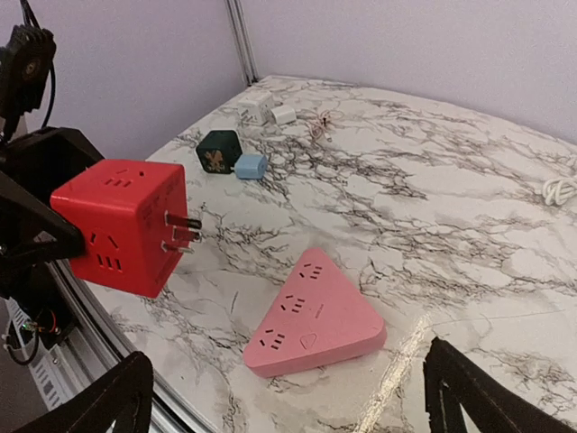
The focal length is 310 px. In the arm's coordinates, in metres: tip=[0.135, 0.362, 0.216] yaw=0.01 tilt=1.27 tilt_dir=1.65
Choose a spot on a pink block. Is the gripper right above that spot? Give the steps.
Pink block: pixel (319, 322)
Where the gripper would land: (328, 431)
Offset right in the image: about 0.002 m
Offset up in the image: about 0.097 m
Image right, in the arm's axes = (cos(yaw), sin(yaw)) = (cos(0.01), sin(0.01)) = (1.000, 0.010)
Image up, in the arm's axes = (-sin(yaw), cos(yaw)) = (-0.010, 1.000)
Move = offset right * image right + offset up * image up = 0.002 * (1.000, 0.010) + 0.097 * (-0.010, 1.000) = (0.001, 0.097) m
New position = tip + move = (0.135, 0.362) + (0.001, 0.097) = (0.136, 0.459) m
Length of the move = sqrt(0.001^2 + 0.097^2) = 0.097 m
Lined up (within 0.02 m)? 0.097 >= 0.02, so no
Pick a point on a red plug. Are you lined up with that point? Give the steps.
Red plug: pixel (127, 205)
Where the gripper would land: (328, 431)
Offset right in the image: about -0.067 m
Offset up in the image: about 0.066 m
Image right, in the arm's axes = (cos(yaw), sin(yaw)) = (cos(0.01), sin(0.01)) = (1.000, 0.010)
Image up, in the arm's axes = (-sin(yaw), cos(yaw)) = (-0.010, 1.000)
Move = offset right * image right + offset up * image up = -0.067 * (1.000, 0.010) + 0.066 * (-0.010, 1.000) = (-0.068, 0.065) m
New position = tip + move = (0.135, 0.362) + (-0.068, 0.065) = (0.067, 0.427) m
Length of the move = sqrt((-0.068)^2 + 0.065^2) = 0.094 m
Lined up (within 0.02 m)? 0.094 >= 0.02, so no
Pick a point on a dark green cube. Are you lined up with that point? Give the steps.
Dark green cube: pixel (219, 151)
Where the gripper would land: (328, 431)
Offset right in the image: about -0.131 m
Offset up in the image: about 0.396 m
Image right, in the arm's axes = (cos(yaw), sin(yaw)) = (cos(0.01), sin(0.01)) = (1.000, 0.010)
Image up, in the arm's axes = (-sin(yaw), cos(yaw)) = (-0.010, 1.000)
Move = offset right * image right + offset up * image up = -0.131 * (1.000, 0.010) + 0.396 * (-0.010, 1.000) = (-0.135, 0.395) m
New position = tip + move = (0.135, 0.362) + (-0.135, 0.395) = (0.000, 0.757) m
Length of the move = sqrt((-0.135)^2 + 0.395^2) = 0.417 m
Lined up (within 0.02 m)? 0.417 >= 0.02, so no
